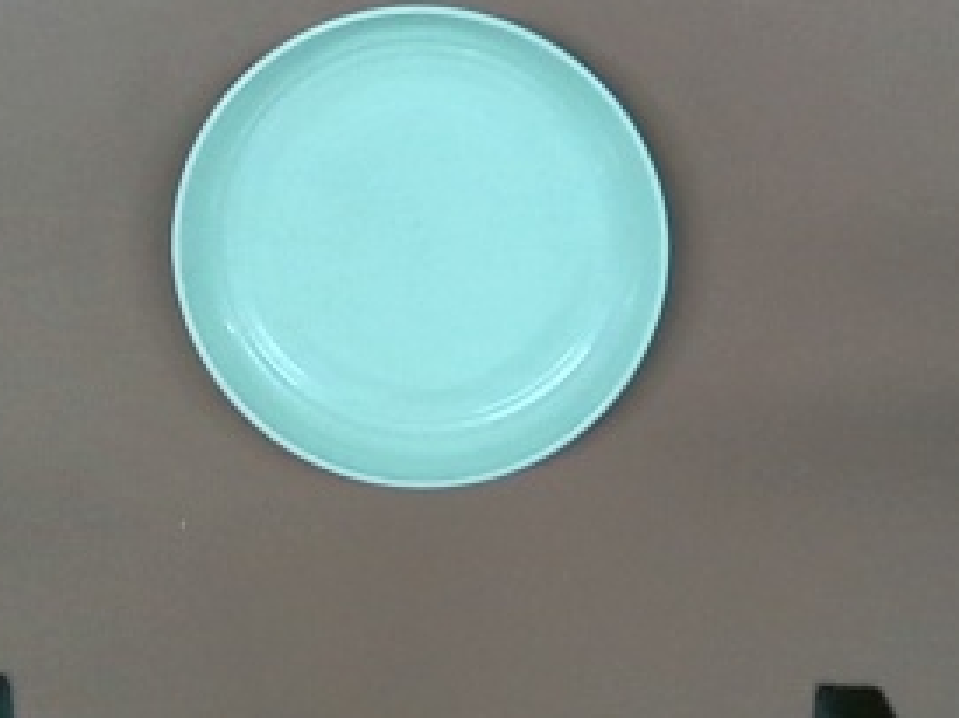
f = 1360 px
> I'd like to know the width of the plate. (in cm)
Around 19.9 cm, I'd say.
